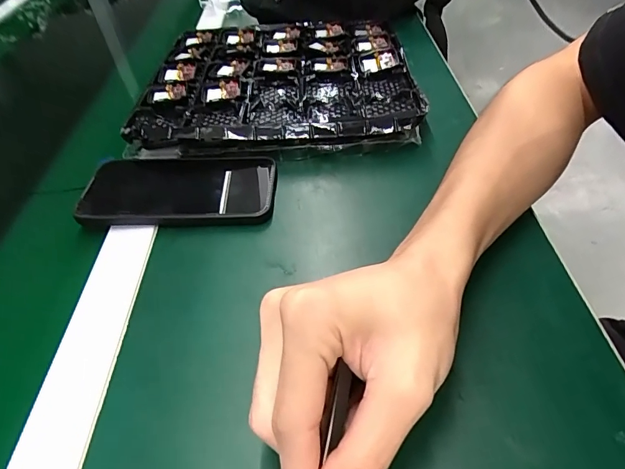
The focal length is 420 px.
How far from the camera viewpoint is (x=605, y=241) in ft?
3.970

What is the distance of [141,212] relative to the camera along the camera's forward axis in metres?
0.338

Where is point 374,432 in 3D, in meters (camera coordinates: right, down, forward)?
(0.025, 0.081, 0.171)

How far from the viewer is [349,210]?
0.353m

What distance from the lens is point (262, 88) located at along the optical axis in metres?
0.451

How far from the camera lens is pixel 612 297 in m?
1.126

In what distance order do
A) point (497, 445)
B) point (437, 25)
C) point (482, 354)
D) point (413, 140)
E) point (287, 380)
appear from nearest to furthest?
point (287, 380) → point (497, 445) → point (482, 354) → point (413, 140) → point (437, 25)

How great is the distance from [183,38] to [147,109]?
179 millimetres

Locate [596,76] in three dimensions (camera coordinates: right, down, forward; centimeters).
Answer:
(21.9, -12.2, 32.3)

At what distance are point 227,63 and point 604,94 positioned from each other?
1.233 feet

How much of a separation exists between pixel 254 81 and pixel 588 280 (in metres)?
1.131

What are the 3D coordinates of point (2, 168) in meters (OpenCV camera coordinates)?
(-0.805, -0.170, 1.086)

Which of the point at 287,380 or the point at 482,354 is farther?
the point at 482,354

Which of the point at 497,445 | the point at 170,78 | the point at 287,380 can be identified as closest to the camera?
the point at 287,380

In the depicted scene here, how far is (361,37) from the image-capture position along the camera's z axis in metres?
0.516

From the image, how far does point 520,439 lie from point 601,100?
10.44 inches

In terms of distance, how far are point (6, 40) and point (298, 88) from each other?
1.130 metres

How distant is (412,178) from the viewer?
1.236ft

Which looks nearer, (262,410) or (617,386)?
(262,410)

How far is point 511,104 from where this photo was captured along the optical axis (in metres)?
0.323

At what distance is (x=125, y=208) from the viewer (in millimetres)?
340

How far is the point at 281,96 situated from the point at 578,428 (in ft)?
1.214

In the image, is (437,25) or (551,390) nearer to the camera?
(551,390)
